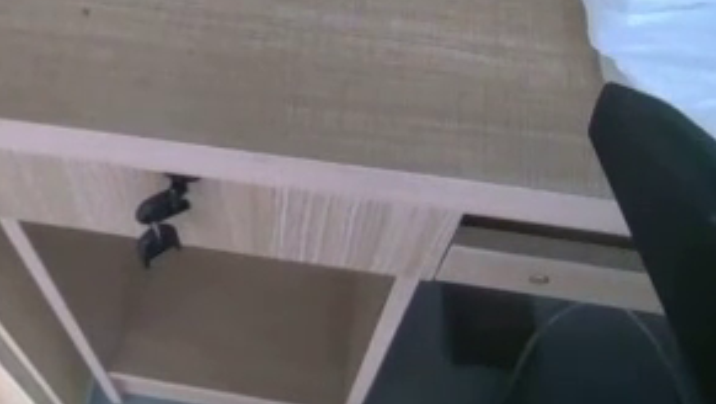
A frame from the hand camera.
Between the point at (225, 121) and the point at (158, 348), which is nearer the lens?
Answer: The point at (225, 121)
Along the viewing direction, how far away is the point at (207, 99)? I need it in m.
Answer: Approx. 0.361 meters
From this vantage point, how far off is the point at (549, 333)? I need it in m.
Answer: Approx. 1.092 meters
Estimate, in the real 3D scene, the distance from the point at (207, 99) to the point at (549, 333). I need it in m.
Answer: Approx. 0.818 meters
Which one is farther, camera-wise: the point at (94, 306) or the point at (79, 77)?
Answer: The point at (94, 306)
Please estimate how far the point at (79, 77) lies from the point at (94, 306). I need it in m.
Answer: Approx. 0.453 meters
What's the distance from my viewpoint to the point at (328, 104)? I need it in m.
Answer: Approx. 0.371 meters
